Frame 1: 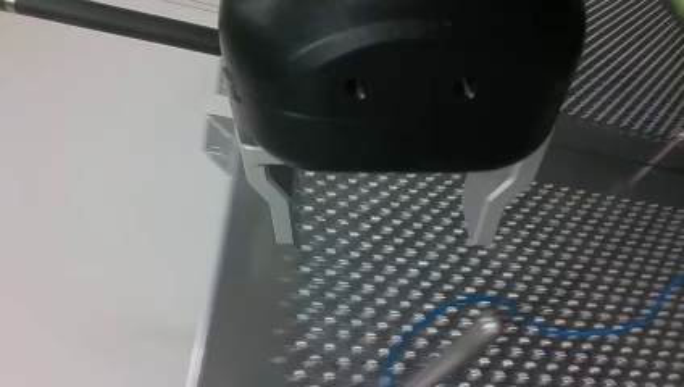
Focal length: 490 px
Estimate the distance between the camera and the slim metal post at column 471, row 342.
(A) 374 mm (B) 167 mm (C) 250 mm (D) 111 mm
(A) 374 mm
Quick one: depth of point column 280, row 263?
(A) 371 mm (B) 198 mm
(A) 371 mm
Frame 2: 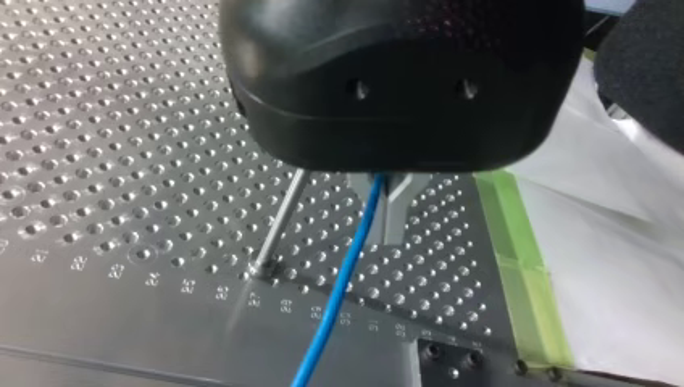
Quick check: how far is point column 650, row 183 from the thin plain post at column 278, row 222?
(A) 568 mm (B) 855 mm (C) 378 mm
(A) 568 mm
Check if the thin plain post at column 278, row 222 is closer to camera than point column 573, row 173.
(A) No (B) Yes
(B) Yes
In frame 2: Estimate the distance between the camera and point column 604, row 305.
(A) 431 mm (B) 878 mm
(A) 431 mm
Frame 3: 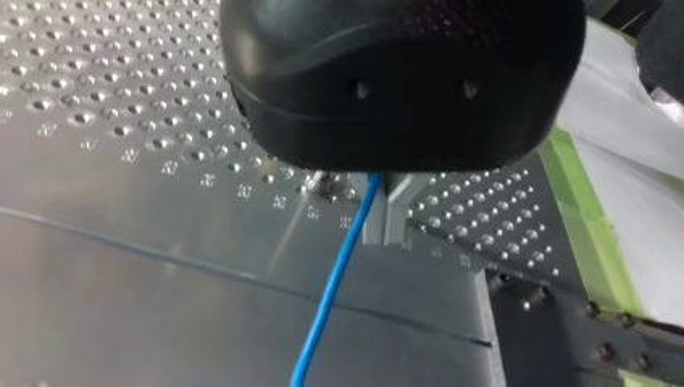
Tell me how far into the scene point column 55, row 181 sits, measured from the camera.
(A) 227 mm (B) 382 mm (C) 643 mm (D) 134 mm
(A) 227 mm
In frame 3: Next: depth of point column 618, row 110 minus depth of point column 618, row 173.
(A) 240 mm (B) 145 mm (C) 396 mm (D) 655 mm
(B) 145 mm
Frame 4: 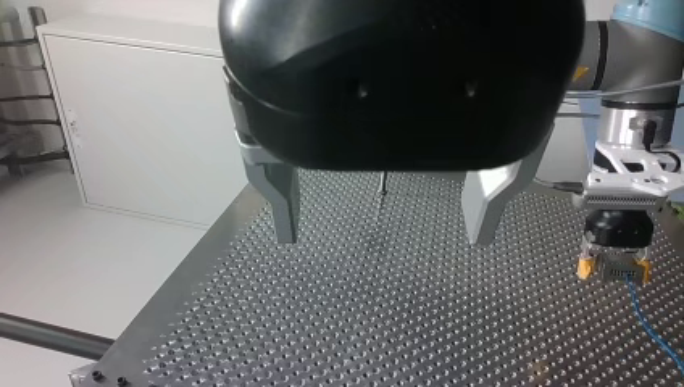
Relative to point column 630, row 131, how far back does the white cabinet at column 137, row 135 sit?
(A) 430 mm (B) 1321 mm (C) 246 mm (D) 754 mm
(B) 1321 mm
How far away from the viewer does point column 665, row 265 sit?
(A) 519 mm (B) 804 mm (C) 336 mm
(B) 804 mm
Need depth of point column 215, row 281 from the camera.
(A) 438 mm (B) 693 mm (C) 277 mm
(B) 693 mm
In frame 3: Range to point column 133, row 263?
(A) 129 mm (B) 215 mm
(B) 215 mm
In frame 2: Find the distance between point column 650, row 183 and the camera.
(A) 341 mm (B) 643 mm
(B) 643 mm
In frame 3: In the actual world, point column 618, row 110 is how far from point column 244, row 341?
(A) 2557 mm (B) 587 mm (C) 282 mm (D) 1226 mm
(B) 587 mm
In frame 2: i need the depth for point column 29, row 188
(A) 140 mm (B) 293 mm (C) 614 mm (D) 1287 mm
(B) 293 mm
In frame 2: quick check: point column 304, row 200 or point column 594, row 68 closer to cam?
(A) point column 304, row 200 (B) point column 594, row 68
(A) point column 304, row 200
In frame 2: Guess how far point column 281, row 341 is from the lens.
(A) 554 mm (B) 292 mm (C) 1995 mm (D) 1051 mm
(B) 292 mm
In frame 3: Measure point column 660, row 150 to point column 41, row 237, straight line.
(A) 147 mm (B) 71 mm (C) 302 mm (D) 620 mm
(D) 620 mm
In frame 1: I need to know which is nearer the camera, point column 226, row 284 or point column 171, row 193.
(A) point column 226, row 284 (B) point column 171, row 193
(A) point column 226, row 284
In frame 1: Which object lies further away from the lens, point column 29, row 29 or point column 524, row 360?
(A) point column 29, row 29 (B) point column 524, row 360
(A) point column 29, row 29
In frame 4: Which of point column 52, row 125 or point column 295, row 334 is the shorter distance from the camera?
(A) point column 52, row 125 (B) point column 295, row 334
(B) point column 295, row 334
